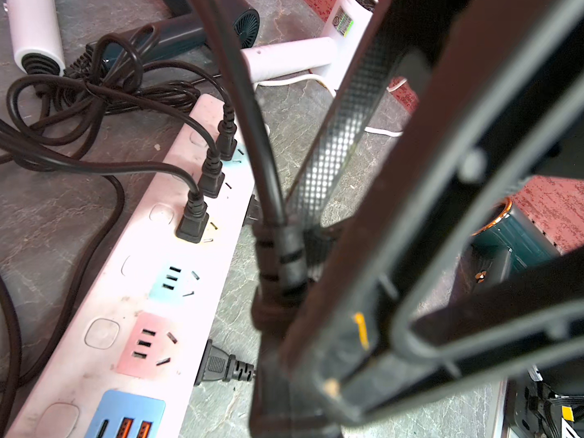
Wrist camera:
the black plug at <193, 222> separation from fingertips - 14.4 centimetres
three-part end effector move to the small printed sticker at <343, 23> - right: 6.2 centimetres; up: 14.9 centimetres; forward: 39.2 centimetres
